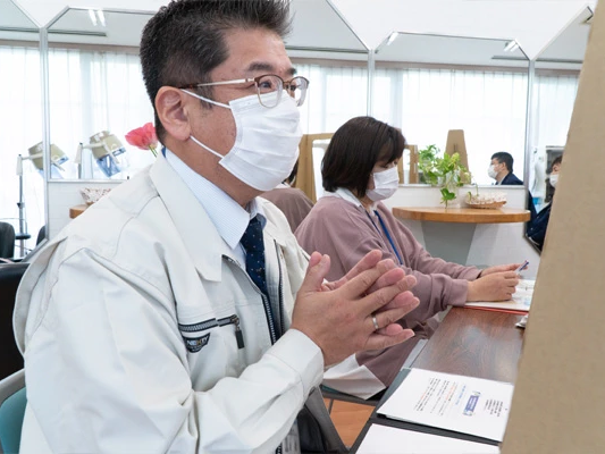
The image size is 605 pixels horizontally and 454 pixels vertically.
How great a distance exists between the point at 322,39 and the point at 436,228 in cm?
210

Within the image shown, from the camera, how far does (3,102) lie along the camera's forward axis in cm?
474

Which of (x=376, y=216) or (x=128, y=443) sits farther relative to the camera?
(x=376, y=216)

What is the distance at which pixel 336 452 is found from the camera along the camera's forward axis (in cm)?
103

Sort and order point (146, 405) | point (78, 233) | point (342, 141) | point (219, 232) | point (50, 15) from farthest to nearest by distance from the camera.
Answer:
1. point (50, 15)
2. point (342, 141)
3. point (219, 232)
4. point (78, 233)
5. point (146, 405)

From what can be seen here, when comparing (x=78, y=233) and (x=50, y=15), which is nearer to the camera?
(x=78, y=233)

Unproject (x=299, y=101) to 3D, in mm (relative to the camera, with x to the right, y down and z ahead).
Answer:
(-7, -279, 1177)

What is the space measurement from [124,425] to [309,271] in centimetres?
37

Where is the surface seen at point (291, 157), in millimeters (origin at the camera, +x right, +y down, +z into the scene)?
(-25, -153, 1160)

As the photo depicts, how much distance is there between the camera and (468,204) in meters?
4.74

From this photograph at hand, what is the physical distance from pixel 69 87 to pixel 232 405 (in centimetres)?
468

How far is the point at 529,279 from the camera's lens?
208cm

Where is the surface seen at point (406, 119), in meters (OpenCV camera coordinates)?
(1.01, -1.04, 5.11)

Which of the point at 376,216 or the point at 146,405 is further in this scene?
the point at 376,216

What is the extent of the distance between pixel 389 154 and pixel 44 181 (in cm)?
371

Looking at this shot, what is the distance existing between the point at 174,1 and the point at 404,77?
437 centimetres

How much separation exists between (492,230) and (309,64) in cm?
242

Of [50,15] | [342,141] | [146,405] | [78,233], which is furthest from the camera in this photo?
[50,15]

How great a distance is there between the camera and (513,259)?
17.3ft

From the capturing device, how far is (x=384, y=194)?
2169mm

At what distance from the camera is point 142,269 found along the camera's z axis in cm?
75

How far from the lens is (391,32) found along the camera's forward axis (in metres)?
5.00

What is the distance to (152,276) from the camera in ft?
2.46
